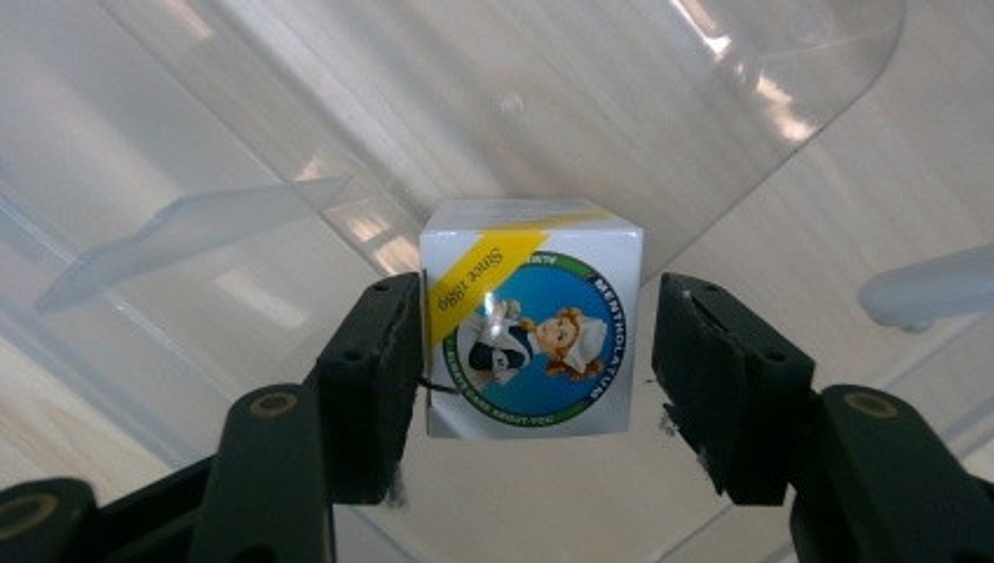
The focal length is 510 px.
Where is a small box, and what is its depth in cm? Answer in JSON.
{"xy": [528, 261], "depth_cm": 8.5}
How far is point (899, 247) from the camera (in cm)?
16.8
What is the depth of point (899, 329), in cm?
17.5
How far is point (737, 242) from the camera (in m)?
0.168
